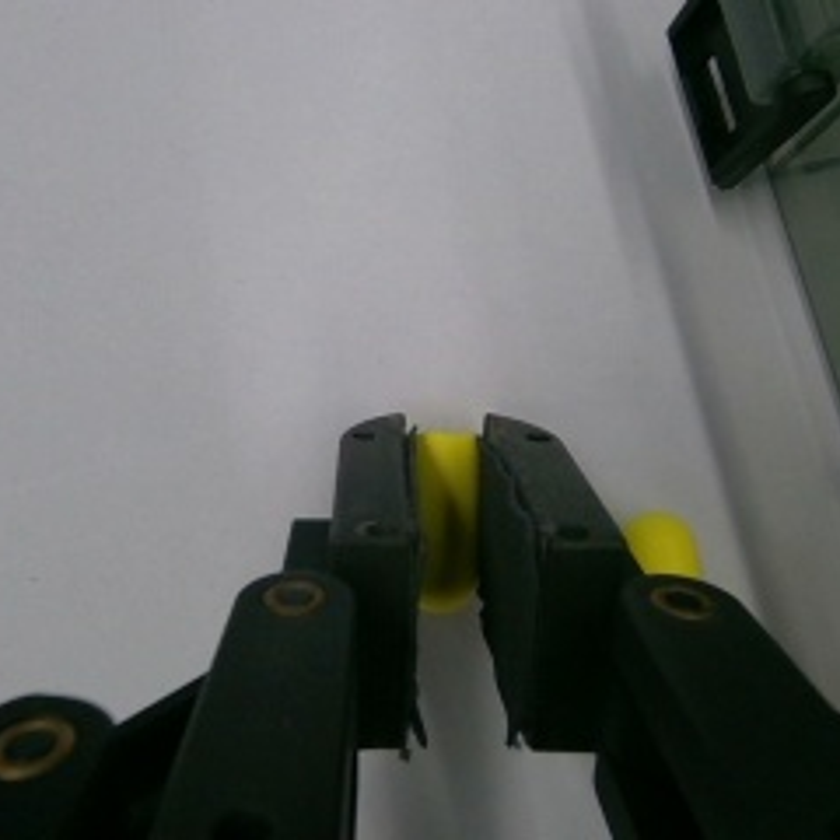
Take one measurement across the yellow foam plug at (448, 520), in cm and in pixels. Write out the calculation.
Actual size ~ 2.1 cm
Opposite edges: (448, 432), (448, 610)
Size in pixels = 610 - 432 = 178 px
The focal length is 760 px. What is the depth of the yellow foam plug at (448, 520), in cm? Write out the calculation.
Distance = focal length * actual size / size in pixels = 760 * 2.1 / 178 = 9.0 cm
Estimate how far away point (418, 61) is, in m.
0.13
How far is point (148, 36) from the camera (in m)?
0.13
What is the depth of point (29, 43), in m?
0.13
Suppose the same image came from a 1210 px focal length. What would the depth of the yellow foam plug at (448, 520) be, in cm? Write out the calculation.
Distance = focal length * actual size / size in pixels = 1210 * 2.1 / 178 = 14.3 cm
